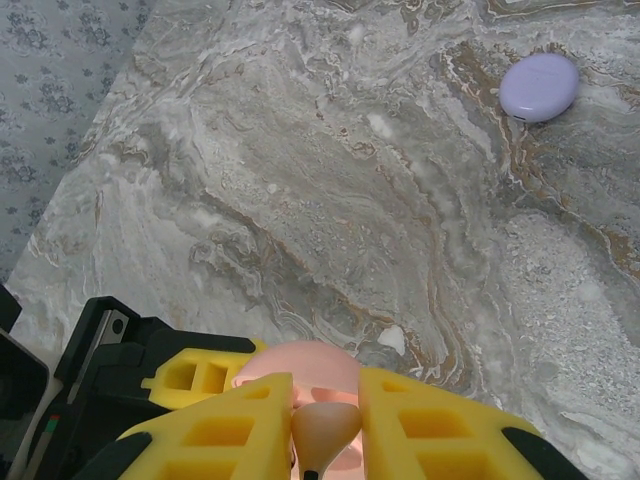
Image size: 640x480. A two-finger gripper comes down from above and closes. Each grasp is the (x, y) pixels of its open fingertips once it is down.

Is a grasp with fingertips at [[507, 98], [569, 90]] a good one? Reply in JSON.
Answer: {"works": false, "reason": "too_narrow"}

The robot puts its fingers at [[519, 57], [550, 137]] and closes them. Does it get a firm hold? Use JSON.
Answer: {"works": true}

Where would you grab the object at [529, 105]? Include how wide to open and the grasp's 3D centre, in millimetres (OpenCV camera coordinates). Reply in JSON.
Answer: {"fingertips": [[485, 99], [596, 88]], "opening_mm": 71, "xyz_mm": [156, -106, 280]}

